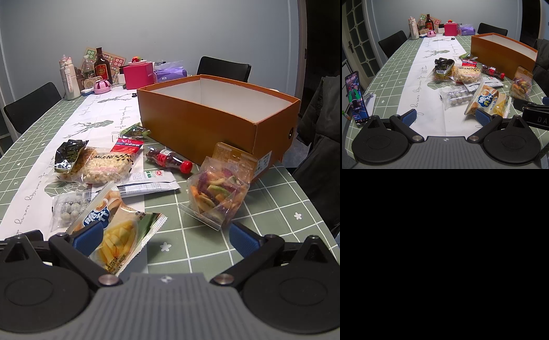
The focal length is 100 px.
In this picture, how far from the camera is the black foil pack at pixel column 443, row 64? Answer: 0.339m
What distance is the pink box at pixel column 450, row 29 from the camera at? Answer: 0.797m
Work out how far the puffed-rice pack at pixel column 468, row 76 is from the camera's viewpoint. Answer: 0.287m
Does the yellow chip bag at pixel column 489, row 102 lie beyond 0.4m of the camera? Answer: no
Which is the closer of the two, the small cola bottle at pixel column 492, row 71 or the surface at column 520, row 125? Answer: the surface at column 520, row 125
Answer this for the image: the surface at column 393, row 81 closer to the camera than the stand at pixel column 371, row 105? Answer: no
